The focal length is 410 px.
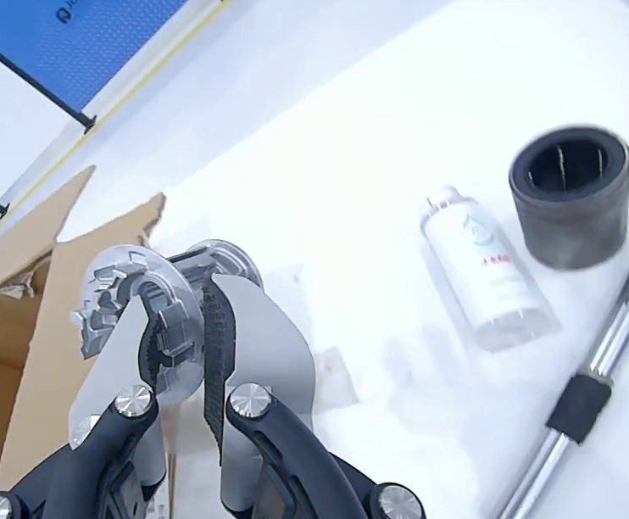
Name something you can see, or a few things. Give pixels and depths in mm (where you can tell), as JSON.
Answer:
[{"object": "bottle", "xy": [487, 272], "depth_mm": 259}, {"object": "toothed metal wheel", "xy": [122, 297]}]

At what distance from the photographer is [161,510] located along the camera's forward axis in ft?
0.915

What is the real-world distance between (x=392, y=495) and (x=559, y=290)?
0.239 m

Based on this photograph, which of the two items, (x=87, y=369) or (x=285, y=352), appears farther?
(x=87, y=369)

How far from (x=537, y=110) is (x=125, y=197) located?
2.225 meters

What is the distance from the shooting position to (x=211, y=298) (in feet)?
0.387

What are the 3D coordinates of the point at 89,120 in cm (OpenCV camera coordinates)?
(-176.6, -108.9, 296.8)

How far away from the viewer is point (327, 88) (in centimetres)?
49.1

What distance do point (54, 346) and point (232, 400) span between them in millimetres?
237

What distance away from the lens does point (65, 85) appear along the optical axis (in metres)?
2.736

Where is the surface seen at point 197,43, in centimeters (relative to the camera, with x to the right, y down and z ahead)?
(-76.0, -137.5, 258.3)

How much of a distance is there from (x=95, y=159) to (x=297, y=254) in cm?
290.1

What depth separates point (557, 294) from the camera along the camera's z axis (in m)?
0.271

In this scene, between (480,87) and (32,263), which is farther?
(480,87)

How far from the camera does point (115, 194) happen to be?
226.8 centimetres

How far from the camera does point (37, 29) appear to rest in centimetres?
240.8

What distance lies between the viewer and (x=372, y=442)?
0.907 feet

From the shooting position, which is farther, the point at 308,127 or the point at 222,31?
the point at 222,31
